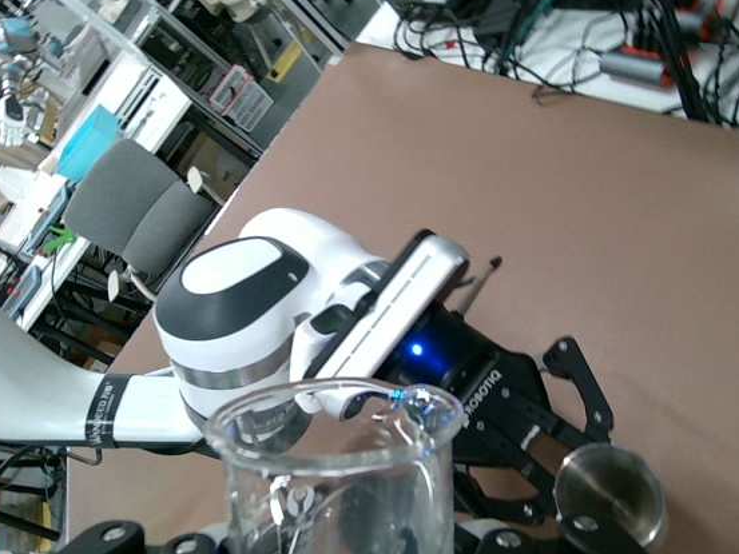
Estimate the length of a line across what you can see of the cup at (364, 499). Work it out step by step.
Physical size ~ 4.6 cm
Edge pixels: (227, 499), (452, 499)
Size in pixels = 452 - 227 = 225 px
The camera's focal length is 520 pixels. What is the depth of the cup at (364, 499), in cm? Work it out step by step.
Depth = focal length * physical size / size in pixels = 520 * 4.6 / 225 = 10.6 cm
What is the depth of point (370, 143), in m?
0.946
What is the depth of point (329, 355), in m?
0.288
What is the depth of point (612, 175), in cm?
58.4
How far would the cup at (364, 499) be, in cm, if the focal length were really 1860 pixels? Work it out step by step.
Depth = focal length * physical size / size in pixels = 1860 * 4.6 / 225 = 38.0 cm
